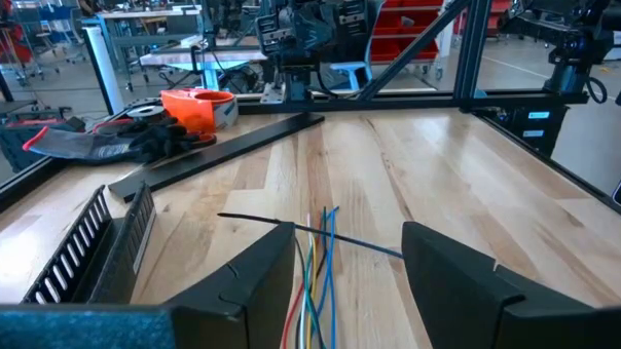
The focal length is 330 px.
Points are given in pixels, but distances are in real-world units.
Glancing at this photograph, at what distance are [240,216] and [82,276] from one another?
0.525 ft

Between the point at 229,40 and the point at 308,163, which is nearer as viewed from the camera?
the point at 308,163

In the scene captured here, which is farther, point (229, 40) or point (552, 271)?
point (229, 40)

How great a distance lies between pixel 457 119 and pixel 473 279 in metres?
0.677

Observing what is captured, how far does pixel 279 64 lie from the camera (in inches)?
26.49

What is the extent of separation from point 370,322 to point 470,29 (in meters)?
0.641

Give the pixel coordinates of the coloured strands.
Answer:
(315, 255)

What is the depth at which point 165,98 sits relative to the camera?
0.677m

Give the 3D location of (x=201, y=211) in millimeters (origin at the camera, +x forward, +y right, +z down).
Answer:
(402, -131, 45)

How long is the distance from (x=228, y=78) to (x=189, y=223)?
7.441 feet

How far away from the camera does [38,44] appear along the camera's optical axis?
394.1cm

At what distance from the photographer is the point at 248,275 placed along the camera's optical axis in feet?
0.223

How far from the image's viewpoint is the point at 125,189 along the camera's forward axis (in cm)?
44.2

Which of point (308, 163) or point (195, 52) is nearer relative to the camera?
point (308, 163)

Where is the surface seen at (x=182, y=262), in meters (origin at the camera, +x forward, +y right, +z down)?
(0.324, -0.125, 0.086)

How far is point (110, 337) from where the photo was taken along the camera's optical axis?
0.035 m

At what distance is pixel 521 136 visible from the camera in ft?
2.495

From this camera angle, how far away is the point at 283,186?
0.453 meters
